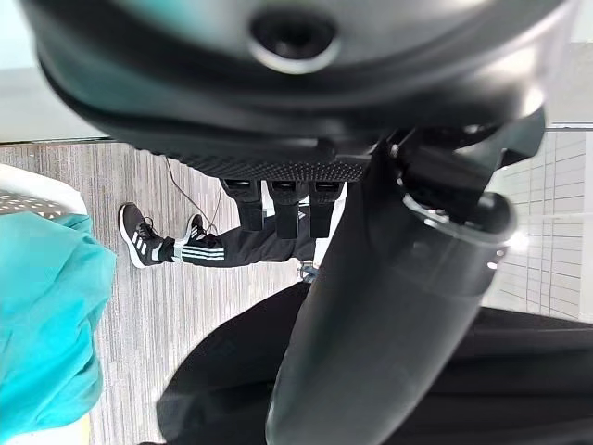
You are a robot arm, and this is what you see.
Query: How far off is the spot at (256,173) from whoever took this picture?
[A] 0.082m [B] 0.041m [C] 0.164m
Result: [A] 0.082m
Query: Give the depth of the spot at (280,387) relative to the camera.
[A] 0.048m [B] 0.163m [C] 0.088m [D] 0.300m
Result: [C] 0.088m
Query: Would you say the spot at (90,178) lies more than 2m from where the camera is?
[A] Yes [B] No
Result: [B] No
